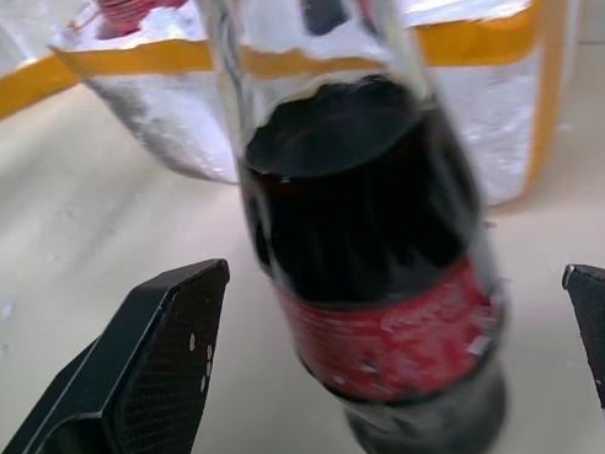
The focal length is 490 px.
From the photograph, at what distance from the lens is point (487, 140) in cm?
19.4

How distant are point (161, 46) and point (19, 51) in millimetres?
337

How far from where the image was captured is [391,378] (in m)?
0.106

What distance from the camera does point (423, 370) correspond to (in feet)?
0.345

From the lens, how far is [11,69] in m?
0.484

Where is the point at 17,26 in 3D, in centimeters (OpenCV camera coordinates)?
(-26.5, -18.6, 46.9)

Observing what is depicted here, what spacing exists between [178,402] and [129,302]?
1.7cm

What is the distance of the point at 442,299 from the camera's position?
0.320 ft

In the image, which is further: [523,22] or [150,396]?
[523,22]

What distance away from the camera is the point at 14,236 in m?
0.348

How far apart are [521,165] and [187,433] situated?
0.601 ft

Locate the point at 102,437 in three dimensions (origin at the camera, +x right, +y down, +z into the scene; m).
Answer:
(-0.024, 0.025, 0.057)

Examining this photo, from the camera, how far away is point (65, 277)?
0.981 feet

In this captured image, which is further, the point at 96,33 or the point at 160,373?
the point at 96,33

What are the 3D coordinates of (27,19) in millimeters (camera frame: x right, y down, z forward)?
(-255, -193, 468)

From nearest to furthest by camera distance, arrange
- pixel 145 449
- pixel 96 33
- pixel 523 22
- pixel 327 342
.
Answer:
pixel 145 449, pixel 327 342, pixel 523 22, pixel 96 33

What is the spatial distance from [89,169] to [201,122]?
0.534 ft

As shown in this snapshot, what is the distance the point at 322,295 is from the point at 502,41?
0.113m

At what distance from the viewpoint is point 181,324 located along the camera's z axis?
7.6 cm

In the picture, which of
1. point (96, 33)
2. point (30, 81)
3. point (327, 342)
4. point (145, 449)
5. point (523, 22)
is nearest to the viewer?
point (145, 449)

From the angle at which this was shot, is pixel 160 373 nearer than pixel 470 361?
Yes

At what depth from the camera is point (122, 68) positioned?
0.252m
